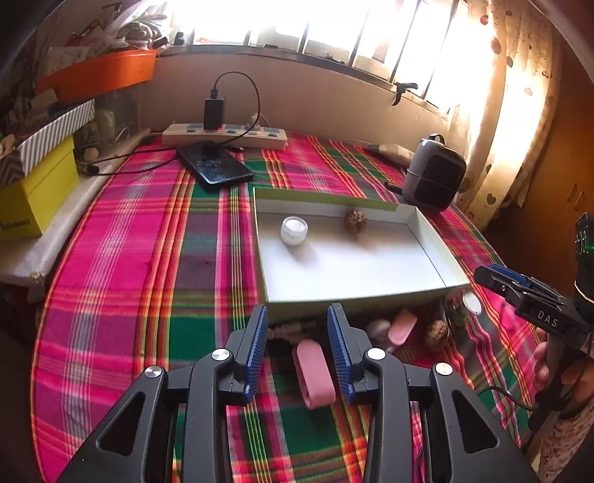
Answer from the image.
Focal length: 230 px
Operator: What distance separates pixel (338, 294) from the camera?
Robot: Pixel (338, 294) sits about 209 mm away.
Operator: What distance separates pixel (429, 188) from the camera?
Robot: Pixel (429, 188) sits about 358 mm away.
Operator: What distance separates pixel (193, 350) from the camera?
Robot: Pixel (193, 350) sits about 144 mm away.
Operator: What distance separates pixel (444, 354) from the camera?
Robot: Pixel (444, 354) sits about 183 mm away.
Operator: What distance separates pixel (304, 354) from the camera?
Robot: Pixel (304, 354) sits about 143 mm away.
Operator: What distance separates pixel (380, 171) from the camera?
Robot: Pixel (380, 171) sits about 485 mm away.
